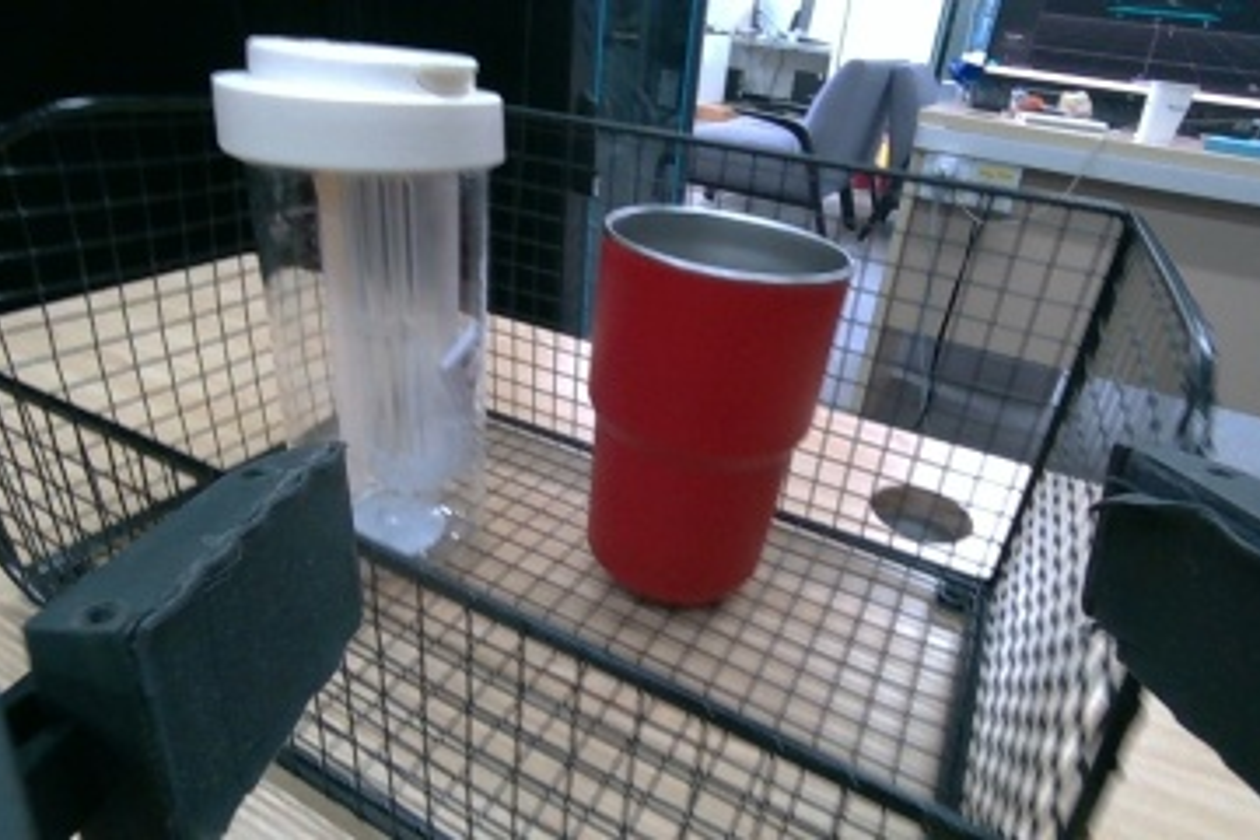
Query: Find the bottle. Give the pixel, then the depth in cm.
Result: (376, 330), 24.0 cm
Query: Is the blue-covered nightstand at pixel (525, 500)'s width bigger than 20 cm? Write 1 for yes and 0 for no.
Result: I can't spot any blue-covered nightstand.
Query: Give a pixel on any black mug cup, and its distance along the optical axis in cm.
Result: No black mug cup in view, so I can't say.
